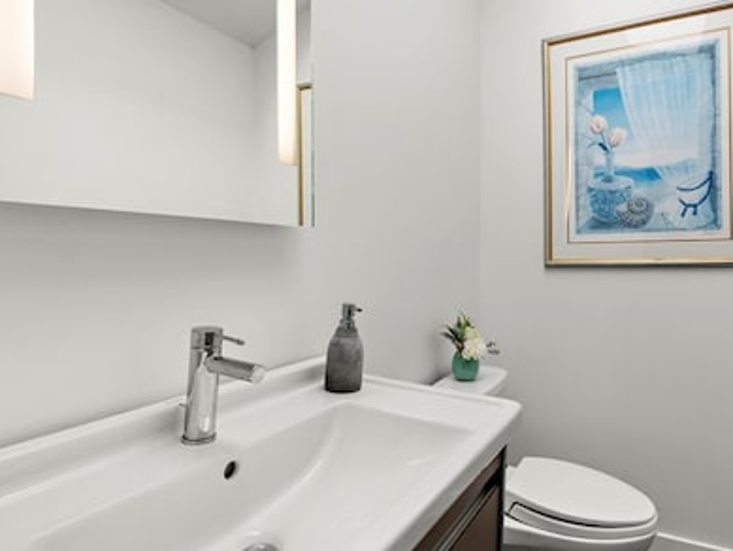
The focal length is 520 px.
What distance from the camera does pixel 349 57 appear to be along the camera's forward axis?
1.29 metres

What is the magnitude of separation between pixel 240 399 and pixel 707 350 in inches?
58.5

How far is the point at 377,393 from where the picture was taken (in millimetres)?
1067

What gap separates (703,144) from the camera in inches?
60.9

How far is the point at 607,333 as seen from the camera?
1.77 metres

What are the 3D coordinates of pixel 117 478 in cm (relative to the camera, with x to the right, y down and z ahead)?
(-30, 25, 72)

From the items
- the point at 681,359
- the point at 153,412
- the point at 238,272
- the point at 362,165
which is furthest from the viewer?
the point at 681,359

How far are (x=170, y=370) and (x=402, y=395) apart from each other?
42cm

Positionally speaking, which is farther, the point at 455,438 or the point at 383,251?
the point at 383,251

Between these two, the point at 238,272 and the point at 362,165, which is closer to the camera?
the point at 238,272

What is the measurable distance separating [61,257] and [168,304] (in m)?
0.18

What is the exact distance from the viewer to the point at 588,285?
70.7 inches

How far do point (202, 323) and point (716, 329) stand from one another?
1.56m

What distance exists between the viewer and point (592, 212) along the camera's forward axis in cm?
177

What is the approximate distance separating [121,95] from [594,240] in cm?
151

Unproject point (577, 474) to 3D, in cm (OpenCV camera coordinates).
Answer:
(66, 62, 156)

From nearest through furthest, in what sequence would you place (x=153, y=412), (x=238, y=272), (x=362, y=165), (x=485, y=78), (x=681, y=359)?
(x=153, y=412)
(x=238, y=272)
(x=362, y=165)
(x=681, y=359)
(x=485, y=78)

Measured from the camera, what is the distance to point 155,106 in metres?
0.89

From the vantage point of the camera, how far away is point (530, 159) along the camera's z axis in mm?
1919

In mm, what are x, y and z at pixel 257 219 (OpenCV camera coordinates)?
(-199, -108, 1031)

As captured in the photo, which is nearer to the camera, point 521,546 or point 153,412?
point 153,412

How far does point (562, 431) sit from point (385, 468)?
124 centimetres

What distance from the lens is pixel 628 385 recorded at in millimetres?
1739
